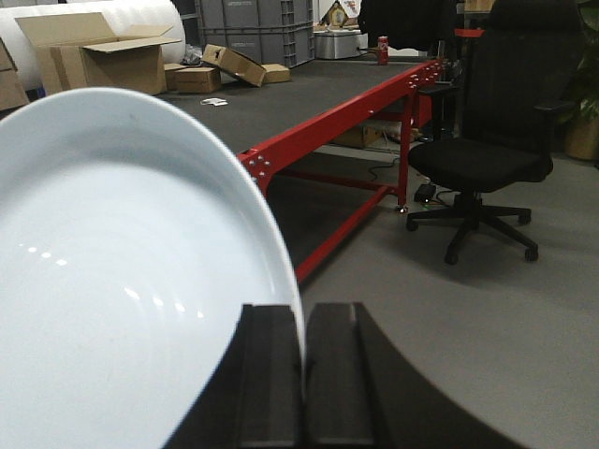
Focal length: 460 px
What depth would a depth sensor at the camera report for the white plate at (122,281)? No need to be exact. Reply in plain English.
=> The white plate at (122,281) is at a depth of 7in.
i need the depth for point (202,307)
No need to be exact. Reply in plain English.
=> Point (202,307) has a depth from the camera of 6in.
Who is nearer to the camera, point (219,287) or point (314,323)? Reply in plain English.
=> Of point (219,287) and point (314,323), the shallower in depth is point (314,323).
what depth is point (532,357) at
No need to be exact. Reply in plain English.
=> Point (532,357) lies at roughly 61in from the camera.
Point (151,205) — depth? No need to be exact. Reply in plain English.
=> The camera sees point (151,205) at a depth of 7in.
Who is nearer to the camera, point (469,354) or point (330,378)? Reply in plain English.
=> Looking at point (469,354) and point (330,378), what sits nearer the lens is point (330,378).
